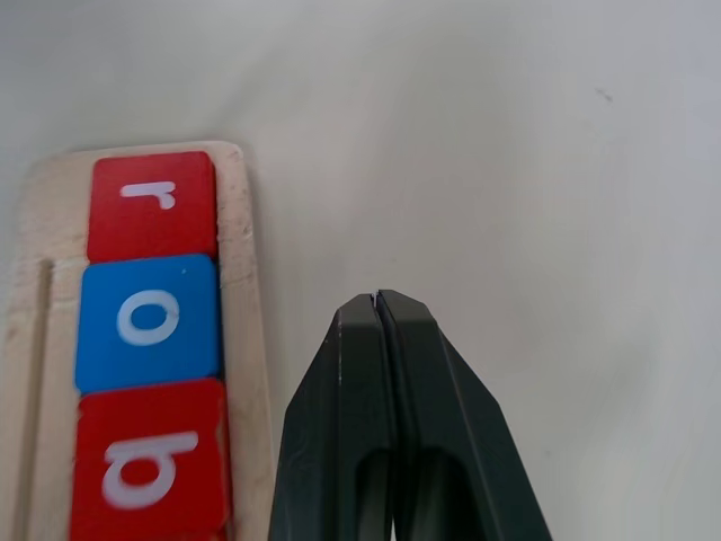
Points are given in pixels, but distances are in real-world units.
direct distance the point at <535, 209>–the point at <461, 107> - 4.2cm
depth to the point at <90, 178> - 12.0cm
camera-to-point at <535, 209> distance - 13.8cm
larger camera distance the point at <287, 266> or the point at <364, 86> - The point at <364, 86>
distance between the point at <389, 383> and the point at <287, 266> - 6.3cm
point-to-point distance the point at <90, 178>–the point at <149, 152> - 1.7cm
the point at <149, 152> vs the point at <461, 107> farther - The point at <461, 107>
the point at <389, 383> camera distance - 6.5cm
